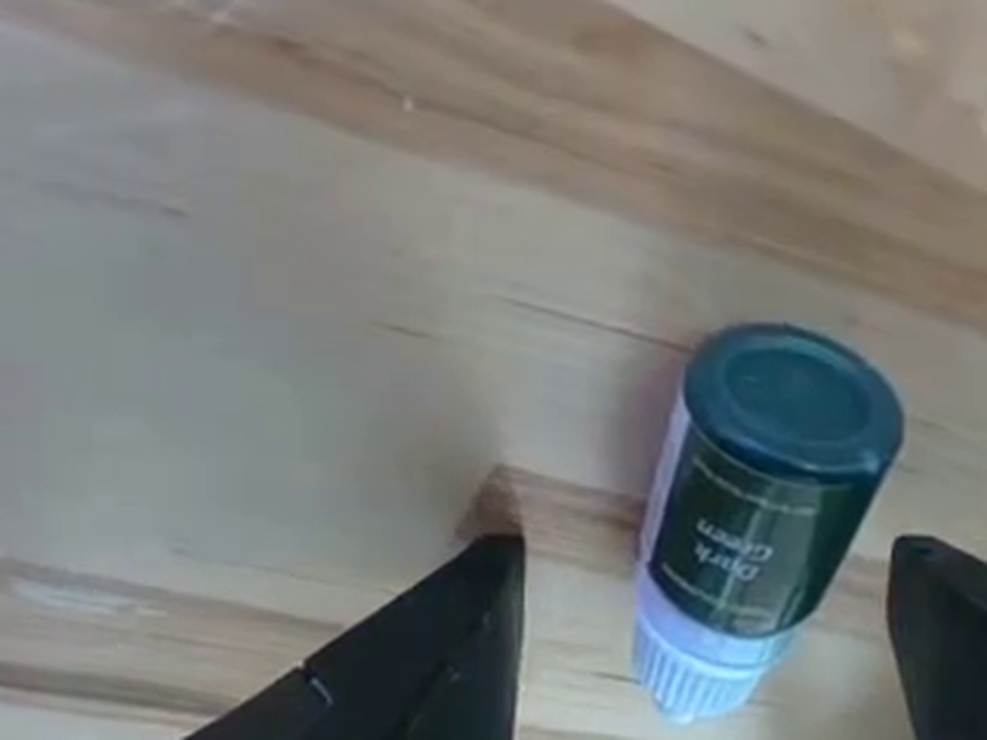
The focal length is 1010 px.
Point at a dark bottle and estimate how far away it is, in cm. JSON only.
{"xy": [751, 513], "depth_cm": 8.2}
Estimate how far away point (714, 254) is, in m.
0.083
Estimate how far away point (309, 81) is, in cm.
6.8
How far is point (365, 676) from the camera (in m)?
0.073
